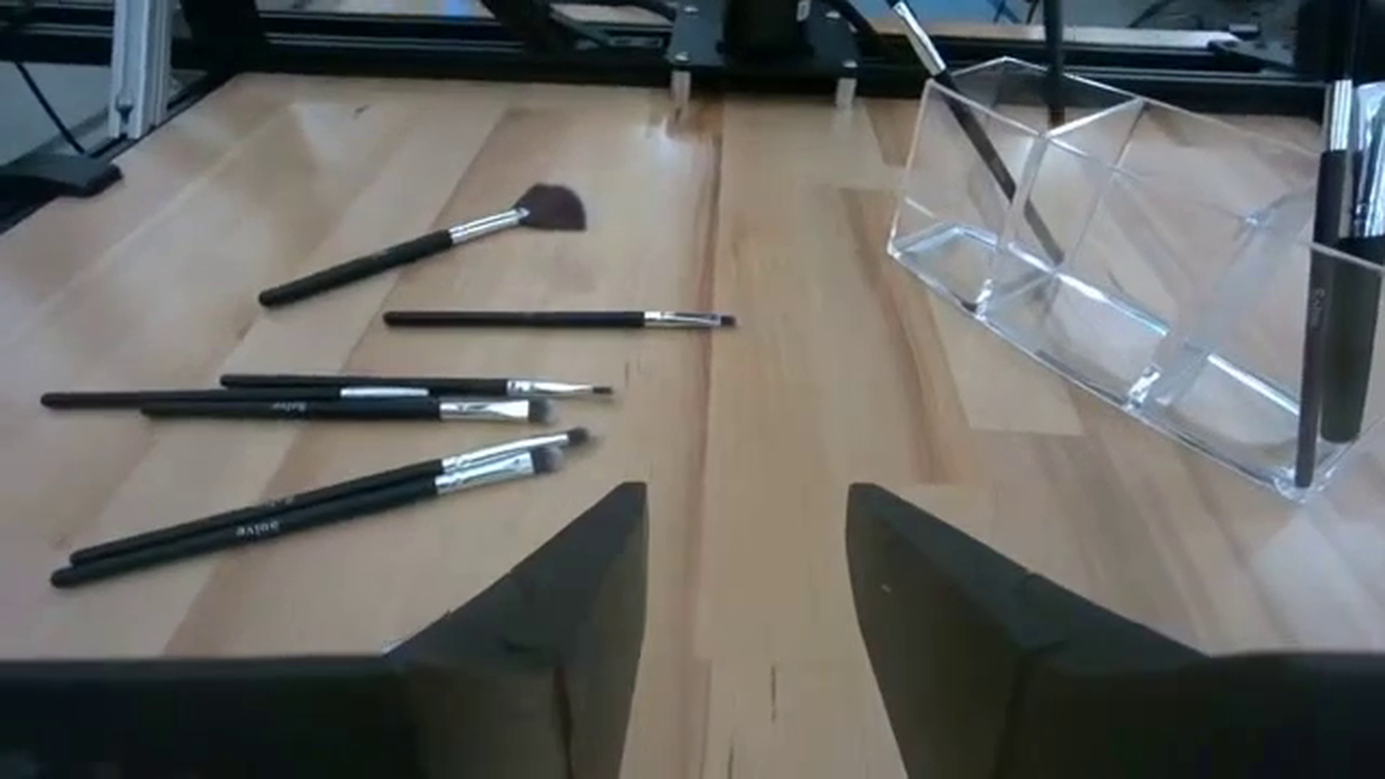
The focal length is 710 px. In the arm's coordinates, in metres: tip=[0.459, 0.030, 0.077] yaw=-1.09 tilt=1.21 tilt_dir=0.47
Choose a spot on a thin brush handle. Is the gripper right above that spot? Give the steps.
Thin brush handle: at (609, 321)
Spot straight below the gripper: (723, 750)
Error right in the image ~ -0.041 m
Error up in the image ~ 0.161 m
Image right, in the arm's axes = (cos(yaw), sin(yaw)) = (cos(-1.09), sin(-1.09)) = (0.462, -0.887)
Image up, in the arm's axes = (-sin(yaw), cos(yaw)) = (0.887, 0.462)
Move = error right * image right + error up * image up = -0.041 * (0.462, -0.887) + 0.161 * (0.887, 0.462) = (0.124, 0.111) m
New position = tip + move = (0.459, 0.030) + (0.124, 0.111) = (0.583, 0.141) m
Length of the move = sqrt(0.124**2 + 0.111**2) = 0.166 m
Lined up (within 0.02 m)? 0.166 >= 0.02, so no
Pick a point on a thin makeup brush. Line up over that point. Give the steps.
Thin makeup brush: at (550, 208)
Spot straight below the gripper: (723, 750)
Error right in the image ~ -0.078 m
Error up in the image ~ 0.253 m
Image right, in the arm's axes = (cos(yaw), sin(yaw)) = (cos(-1.09), sin(-1.09)) = (0.462, -0.887)
Image up, in the arm's axes = (-sin(yaw), cos(yaw)) = (0.887, 0.462)
Move = error right * image right + error up * image up = -0.078 * (0.462, -0.887) + 0.253 * (0.887, 0.462) = (0.188, 0.186) m
New position = tip + move = (0.459, 0.030) + (0.188, 0.186) = (0.647, 0.216) m
Length of the move = sqrt(0.188**2 + 0.186**2) = 0.264 m
Already lined up (within 0.02 m)? 0.264 >= 0.02, so no
